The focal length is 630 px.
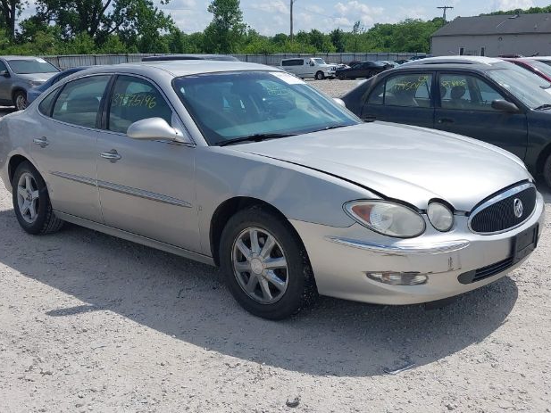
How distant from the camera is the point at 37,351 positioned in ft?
12.2

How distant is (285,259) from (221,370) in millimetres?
763

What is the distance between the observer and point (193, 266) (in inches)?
201

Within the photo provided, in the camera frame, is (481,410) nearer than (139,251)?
Yes

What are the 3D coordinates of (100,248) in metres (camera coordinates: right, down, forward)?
(-1.56, 0.37, 5.60)

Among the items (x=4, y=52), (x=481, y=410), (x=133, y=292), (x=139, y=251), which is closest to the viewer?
(x=481, y=410)

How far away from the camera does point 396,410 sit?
119 inches

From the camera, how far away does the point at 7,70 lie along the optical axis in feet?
58.9

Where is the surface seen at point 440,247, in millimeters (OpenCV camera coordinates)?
(908, 226, 3436)

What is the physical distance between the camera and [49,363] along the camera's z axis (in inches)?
140

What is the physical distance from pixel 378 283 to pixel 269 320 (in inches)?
32.8

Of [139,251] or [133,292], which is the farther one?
[139,251]

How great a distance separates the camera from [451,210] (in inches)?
140

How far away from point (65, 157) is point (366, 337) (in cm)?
305

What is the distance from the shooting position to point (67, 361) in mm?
3573

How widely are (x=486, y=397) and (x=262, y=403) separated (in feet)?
3.64

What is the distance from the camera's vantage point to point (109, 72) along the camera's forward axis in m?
5.18

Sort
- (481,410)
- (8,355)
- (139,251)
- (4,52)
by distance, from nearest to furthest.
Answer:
(481,410)
(8,355)
(139,251)
(4,52)

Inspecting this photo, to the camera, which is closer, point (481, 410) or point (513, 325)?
point (481, 410)

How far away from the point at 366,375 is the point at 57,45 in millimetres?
51729

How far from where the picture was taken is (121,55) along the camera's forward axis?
42.3m

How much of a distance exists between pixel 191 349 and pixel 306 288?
0.77 meters

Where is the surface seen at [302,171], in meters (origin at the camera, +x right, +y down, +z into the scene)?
(0.16, -0.21, 3.73)
